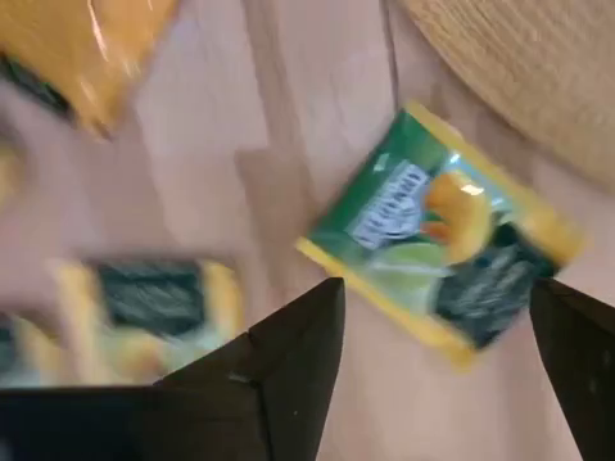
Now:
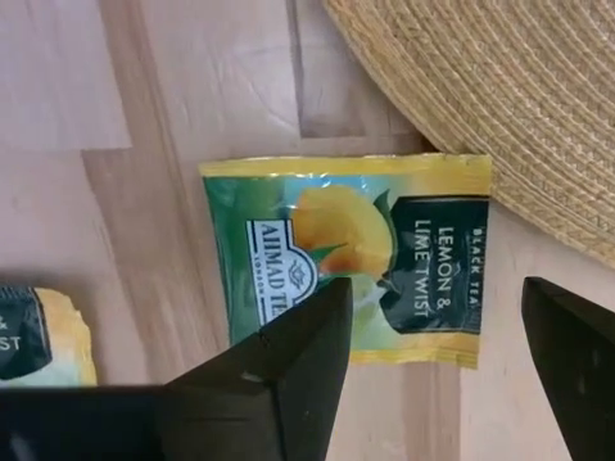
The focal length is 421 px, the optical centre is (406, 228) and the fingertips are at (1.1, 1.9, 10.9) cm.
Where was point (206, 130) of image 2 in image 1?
[325, 128]
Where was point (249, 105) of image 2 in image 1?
[357, 103]
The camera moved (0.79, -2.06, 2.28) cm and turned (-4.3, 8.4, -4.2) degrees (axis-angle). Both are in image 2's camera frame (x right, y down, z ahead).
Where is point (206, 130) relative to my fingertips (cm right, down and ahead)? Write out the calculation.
Match in image 1: (325, 128)
Lens distortion: small
With the camera's turn undone = (325, 128) rotated by (4.3, -8.4, 4.2) degrees = (265, 81)
Parallax in x = 265 - 206 = 59 px
Pixels from centre = 265 - 406 = -141 px
Depth = (focal length * move right - pixels from centre * move ahead) / parallax = (421 * 0.79 - (-141) * 2.28) / 59 = (332.59 - (-321.48)) / 59 = 654.07 / 59 = 11.1 cm
Right of the camera = (x - centre x) * depth / focal length = (206 - 406) * 11.1 / 421 = -5.3 cm
Down from the camera = (y - centre y) * depth / focal length = (130 - 228) * 11.1 / 421 = -2.6 cm
From the fingertips = (right, down, depth) - fingertips = (-5.3, -2.6, 11.1) - (1.1, 1.9, 10.9) = (-6.4, -4.5, 0.2) cm
Between the fingers? no
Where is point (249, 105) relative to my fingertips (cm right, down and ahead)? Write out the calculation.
Match in image 1: (357, 103)
Lens distortion: small
With the camera's turn undone = (357, 103) rotated by (4.3, -8.4, 4.2) degrees = (302, 58)
Parallax in x = 302 - 249 = 53 px
Pixels from centre = 302 - 406 = -104 px
Depth = (focal length * move right - pixels from centre * move ahead) / parallax = (421 * 0.79 - (-104) * 2.28) / 53 = (332.59 - (-237.12)) / 53 = 569.71 / 53 = 10.7 cm
Right of the camera = (x - centre x) * depth / focal length = (249 - 406) * 10.7 / 421 = -4.0 cm
Down from the camera = (y - centre y) * depth / focal length = (105 - 228) * 10.7 / 421 = -3.1 cm
From the fingertips = (right, down, depth) - fingertips = (-4.0, -3.1, 10.7) - (1.1, 1.9, 10.9) = (-5.1, -5.0, -0.2) cm
Between the fingers? no
